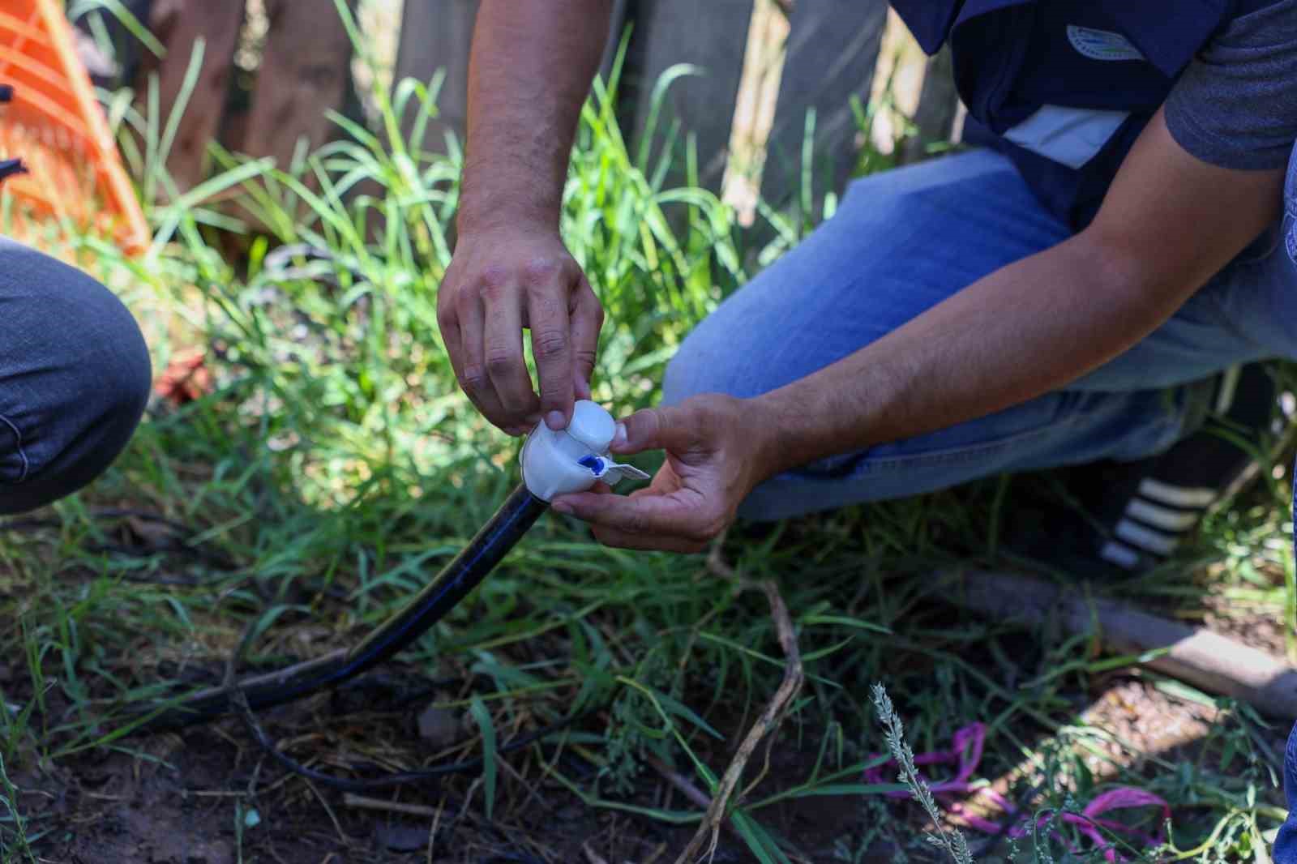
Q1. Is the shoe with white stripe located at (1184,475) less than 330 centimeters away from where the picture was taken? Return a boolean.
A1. true

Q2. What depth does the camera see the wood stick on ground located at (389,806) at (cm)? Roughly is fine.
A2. 120 centimeters

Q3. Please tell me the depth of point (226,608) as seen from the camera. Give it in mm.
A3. 1371 millimeters

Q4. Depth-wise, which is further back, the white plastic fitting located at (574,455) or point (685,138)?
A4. point (685,138)

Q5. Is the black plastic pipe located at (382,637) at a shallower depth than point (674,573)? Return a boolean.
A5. true

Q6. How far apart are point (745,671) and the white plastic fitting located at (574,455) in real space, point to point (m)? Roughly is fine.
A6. 0.30 meters

